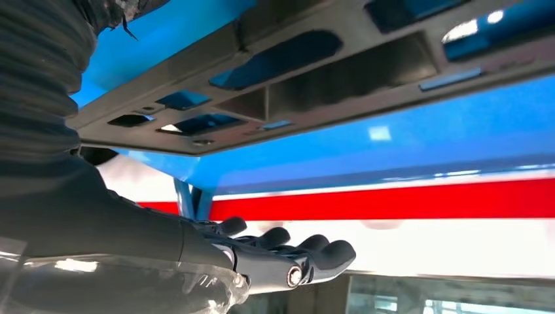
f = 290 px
> From this vantage point, how far off is the point at (213, 198)?
The depth at the point at (213, 198) is 629 millimetres.
